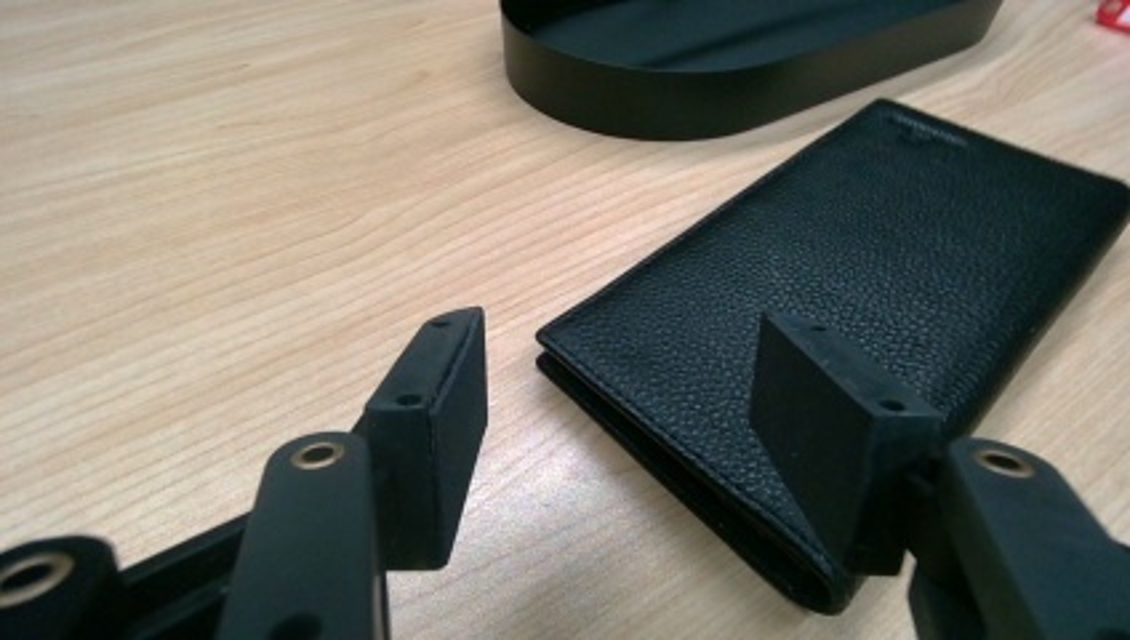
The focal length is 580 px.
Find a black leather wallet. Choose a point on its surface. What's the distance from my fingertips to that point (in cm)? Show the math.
Where the fingertips would meet: at (614, 358), depth ≈ 11.4 cm
Black leather wallet: at (920, 236), depth ≈ 18.4 cm
Forward = object depth − fingertip depth = 18.4 − 11.4 = 7.0 cm
Right of the fingertips ≈ 10.4 cm
Down from the fingertips ≈ -3.5 cm
Straight-line distance = √(forward² + right² + down²) = √(7.0² + 10.4² + (-3.5)²) = 13.0 cm
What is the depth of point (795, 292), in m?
0.17
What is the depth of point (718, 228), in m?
0.19
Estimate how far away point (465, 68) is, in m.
0.29
